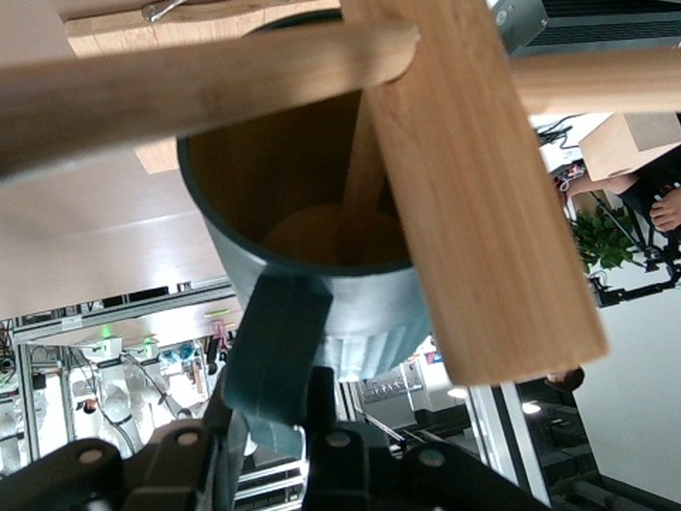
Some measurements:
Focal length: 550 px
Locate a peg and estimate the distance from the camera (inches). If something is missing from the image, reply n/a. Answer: 136,98, 2.7 inches
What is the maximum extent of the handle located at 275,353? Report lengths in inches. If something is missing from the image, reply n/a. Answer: close to 1.2 inches
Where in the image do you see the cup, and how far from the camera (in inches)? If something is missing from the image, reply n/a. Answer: 320,289, 5.0 inches
